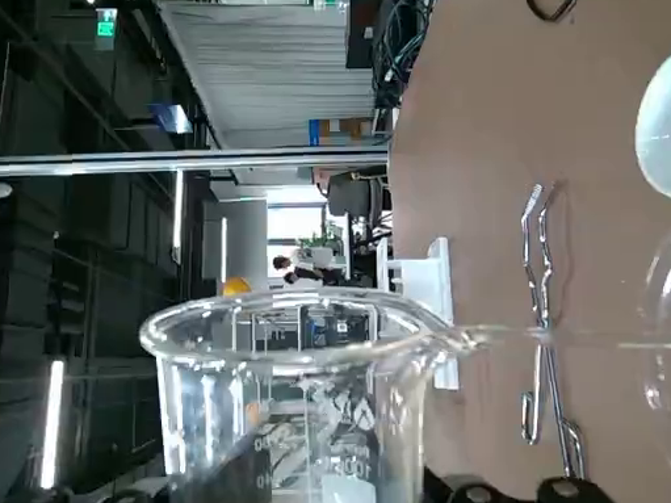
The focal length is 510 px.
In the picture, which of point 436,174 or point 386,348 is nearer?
point 386,348

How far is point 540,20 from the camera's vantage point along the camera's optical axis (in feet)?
1.373

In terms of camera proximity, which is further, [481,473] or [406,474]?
[481,473]

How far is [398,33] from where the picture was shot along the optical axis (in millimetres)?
941

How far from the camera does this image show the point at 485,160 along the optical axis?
1.859ft

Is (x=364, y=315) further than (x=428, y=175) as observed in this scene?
No

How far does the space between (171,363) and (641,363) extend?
29.2 centimetres

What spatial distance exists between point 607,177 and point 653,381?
129 millimetres

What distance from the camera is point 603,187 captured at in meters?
0.331

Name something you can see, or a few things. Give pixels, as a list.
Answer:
- small clear glass beaker [301,428]

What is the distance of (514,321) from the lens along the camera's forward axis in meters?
0.491

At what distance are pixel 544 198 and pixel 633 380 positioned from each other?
0.554ft

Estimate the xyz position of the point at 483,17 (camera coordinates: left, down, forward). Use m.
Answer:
(-0.165, -0.259, 0.560)

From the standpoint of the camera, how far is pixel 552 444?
415 millimetres

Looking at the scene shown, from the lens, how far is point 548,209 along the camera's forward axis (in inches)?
16.27

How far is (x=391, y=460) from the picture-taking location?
9.9cm

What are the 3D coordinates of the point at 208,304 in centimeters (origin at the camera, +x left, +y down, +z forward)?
(3.6, 1.5, 14.4)

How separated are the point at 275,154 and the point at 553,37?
0.976 metres
